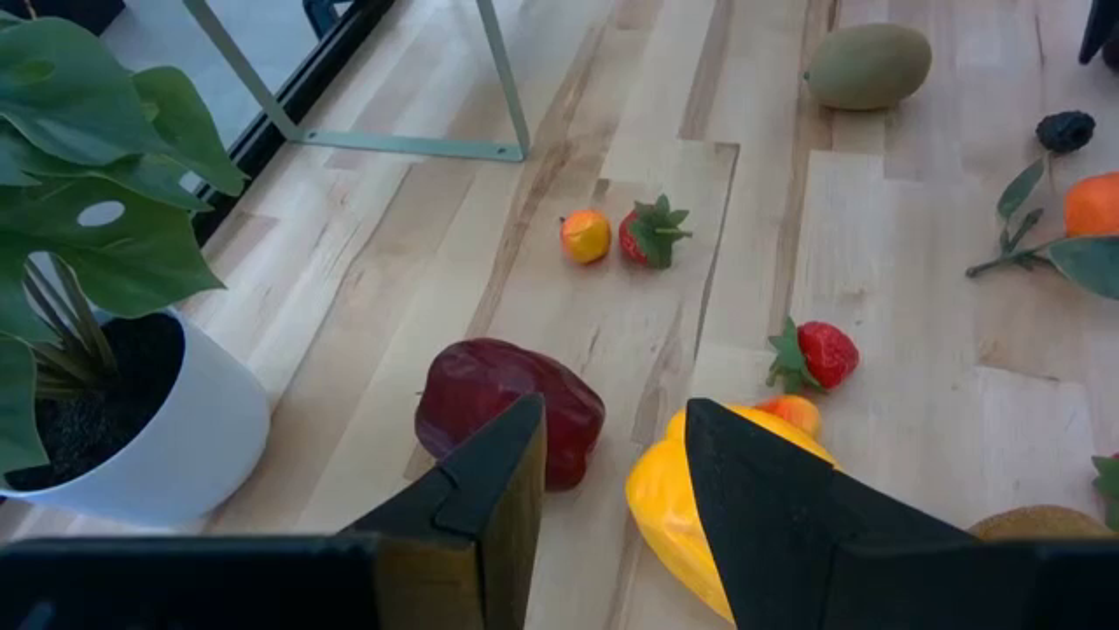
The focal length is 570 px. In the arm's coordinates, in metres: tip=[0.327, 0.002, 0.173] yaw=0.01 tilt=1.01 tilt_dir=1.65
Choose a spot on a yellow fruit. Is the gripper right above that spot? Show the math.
Yellow fruit: pixel (668, 497)
Going straight down, the gripper lands at: (635, 601)
Error right in the image ≈ 0.015 m
Error up in the image ≈ 0.022 m
Image right, in the arm's axes = (cos(yaw), sin(yaw)) = (cos(0.01), sin(0.01)) = (1.000, 0.010)
Image up, in the arm's axes = (-sin(yaw), cos(yaw)) = (-0.010, 1.000)
Move = error right × image right + error up × image up = 0.015 × (1.000, 0.010) + 0.022 × (-0.010, 1.000) = (0.015, 0.022) m
New position = tip + move = (0.327, 0.002) + (0.015, 0.022) = (0.342, 0.024) m
Distance to move = √(0.015² + 0.022²) = 0.027 m
Lined up (within 0.02 m)? 0.027 ≥ 0.02, so no
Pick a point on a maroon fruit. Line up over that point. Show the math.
Maroon fruit: pixel (474, 389)
Going straight down, the gripper lands at: (635, 601)
Error right in the image ≈ -0.061 m
Error up in the image ≈ 0.072 m
Image right, in the arm's axes = (cos(yaw), sin(yaw)) = (cos(0.01), sin(0.01)) = (1.000, 0.010)
Image up, in the arm's axes = (-sin(yaw), cos(yaw)) = (-0.010, 1.000)
Move = error right × image right + error up × image up = -0.061 × (1.000, 0.010) + 0.072 × (-0.010, 1.000) = (-0.062, 0.071) m
New position = tip + move = (0.327, 0.002) + (-0.062, 0.071) = (0.265, 0.073) m
Distance to move = √((-0.062)² + 0.071²) = 0.094 m
Lined up before the move (within 0.02 m)? 0.094 ≥ 0.02, so no
